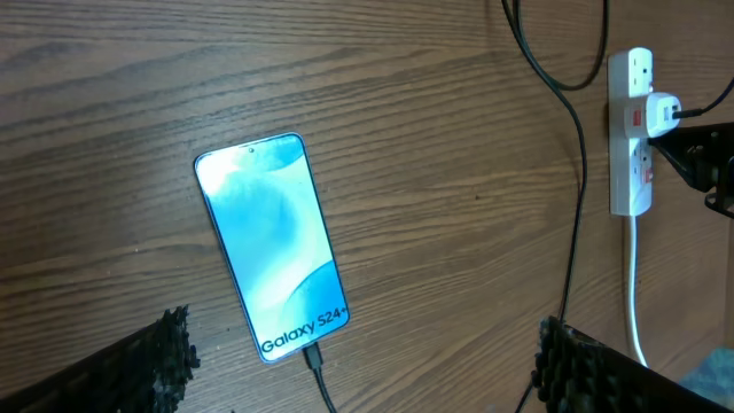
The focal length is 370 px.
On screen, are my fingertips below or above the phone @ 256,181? below
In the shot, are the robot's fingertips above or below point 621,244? below
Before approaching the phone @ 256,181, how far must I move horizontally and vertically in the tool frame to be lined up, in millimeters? left by 76 / down by 25
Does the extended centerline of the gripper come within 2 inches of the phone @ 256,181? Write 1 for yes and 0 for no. 0
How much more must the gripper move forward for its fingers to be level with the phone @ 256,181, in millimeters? 167
